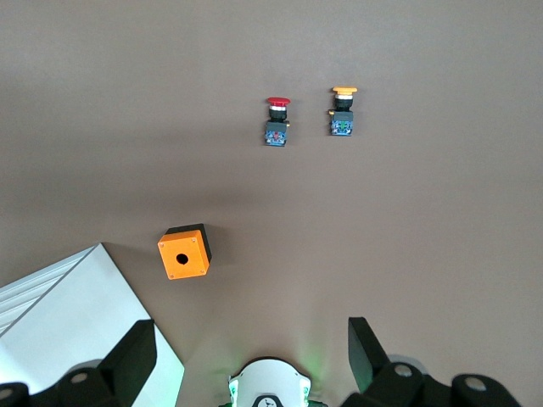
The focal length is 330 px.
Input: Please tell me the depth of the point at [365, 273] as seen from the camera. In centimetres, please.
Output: Roughly 66.7 cm.
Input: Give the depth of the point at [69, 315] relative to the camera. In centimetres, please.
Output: 50.4 cm from the camera.
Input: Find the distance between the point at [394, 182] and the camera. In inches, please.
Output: It's 23.7 in away.
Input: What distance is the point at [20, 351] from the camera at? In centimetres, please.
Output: The camera is 40.8 cm from the point at [20, 351].
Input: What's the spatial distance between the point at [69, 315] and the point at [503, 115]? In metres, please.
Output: Roughly 0.783 m.
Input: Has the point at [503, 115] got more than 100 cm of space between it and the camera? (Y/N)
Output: N.
